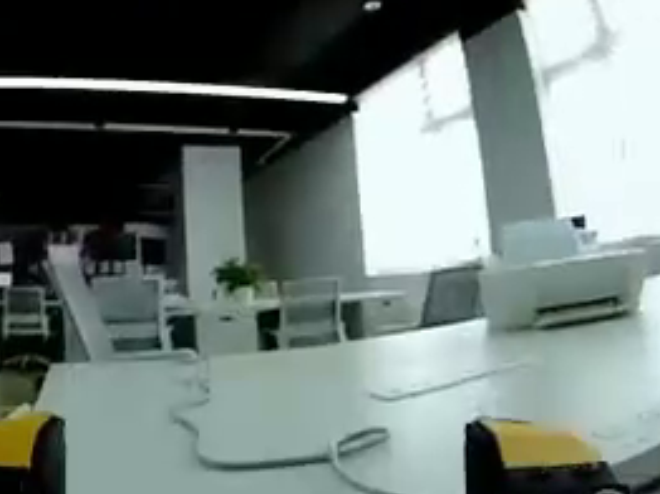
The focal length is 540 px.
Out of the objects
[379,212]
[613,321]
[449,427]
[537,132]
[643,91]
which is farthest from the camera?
[379,212]

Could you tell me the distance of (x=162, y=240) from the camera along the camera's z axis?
5.838 m

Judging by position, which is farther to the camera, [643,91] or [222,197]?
[222,197]

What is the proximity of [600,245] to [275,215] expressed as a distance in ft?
14.618

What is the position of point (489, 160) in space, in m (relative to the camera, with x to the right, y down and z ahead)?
(1.099, -0.563, 3.458)

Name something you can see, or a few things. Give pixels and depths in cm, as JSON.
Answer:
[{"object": "white printer", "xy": [565, 283], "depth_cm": 119.6}]

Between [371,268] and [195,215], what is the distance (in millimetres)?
2143

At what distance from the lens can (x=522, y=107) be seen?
3.162 m

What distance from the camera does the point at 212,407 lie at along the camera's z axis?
2.240ft

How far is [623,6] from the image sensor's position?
240.7cm

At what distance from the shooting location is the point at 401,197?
446.8cm

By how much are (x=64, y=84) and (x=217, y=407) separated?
3.584 metres

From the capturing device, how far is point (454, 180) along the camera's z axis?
388.2 centimetres

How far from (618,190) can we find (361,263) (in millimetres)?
2754

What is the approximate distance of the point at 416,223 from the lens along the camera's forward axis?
429.3 cm

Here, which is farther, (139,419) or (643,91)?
(643,91)

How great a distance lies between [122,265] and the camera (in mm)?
5577

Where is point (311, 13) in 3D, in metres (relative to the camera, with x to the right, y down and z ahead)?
(-0.102, -1.616, 3.436)
